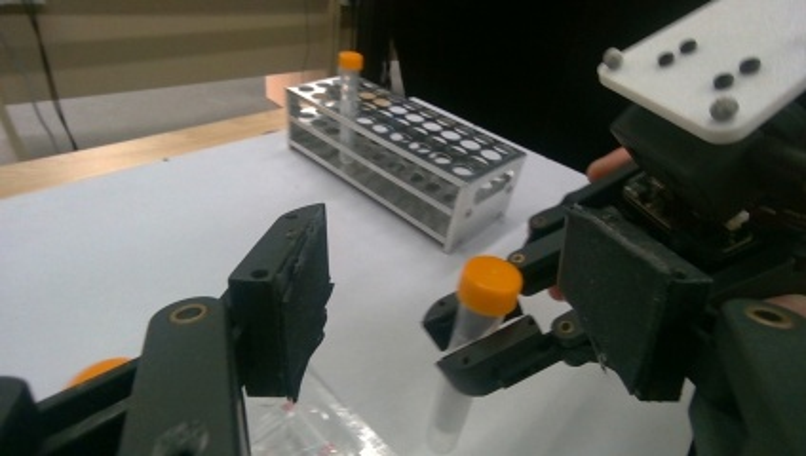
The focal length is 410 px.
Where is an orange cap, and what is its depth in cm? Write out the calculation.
Location: (491, 282)
Endpoints: (463, 277), (517, 295)
Apparent span = sqrt((517 - 463)^2 + (295 - 277)^2) = 57 px
Real span ≈ 1.9 cm
Depth = focal length * real span / apparent span = 410 * 1.9 / 57 = 13.7 cm
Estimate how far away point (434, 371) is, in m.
0.272
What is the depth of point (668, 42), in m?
0.124
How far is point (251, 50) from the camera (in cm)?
158.7
